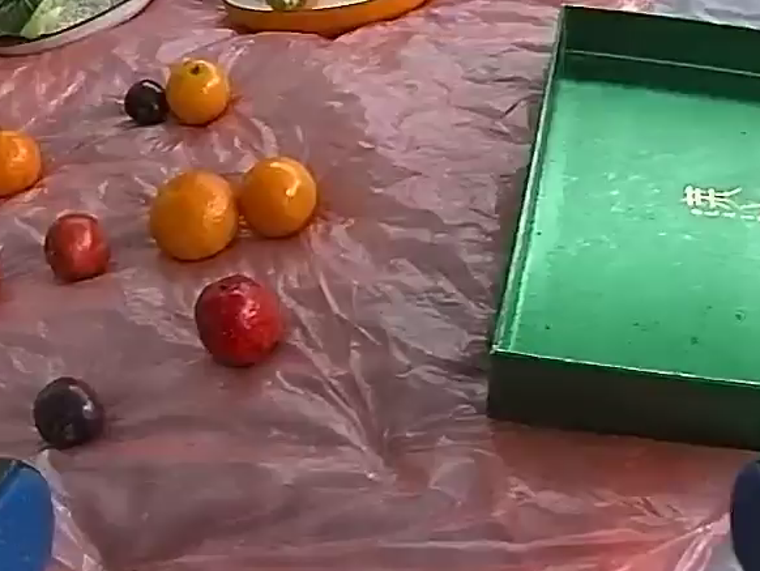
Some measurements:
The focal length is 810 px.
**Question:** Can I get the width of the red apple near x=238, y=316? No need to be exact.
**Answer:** approximately 34 mm

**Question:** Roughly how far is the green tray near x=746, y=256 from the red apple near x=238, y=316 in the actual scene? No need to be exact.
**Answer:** approximately 224 mm

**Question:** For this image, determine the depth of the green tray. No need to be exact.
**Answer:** approximately 342 mm

